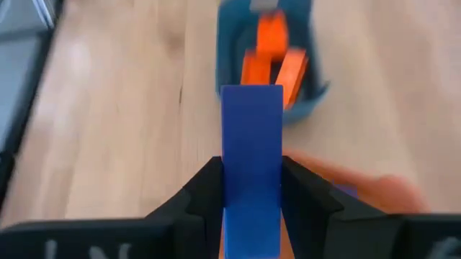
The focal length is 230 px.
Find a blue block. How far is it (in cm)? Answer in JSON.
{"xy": [252, 108], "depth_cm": 8.8}
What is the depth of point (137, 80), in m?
0.341
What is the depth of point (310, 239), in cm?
7.0
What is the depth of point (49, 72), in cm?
38.5
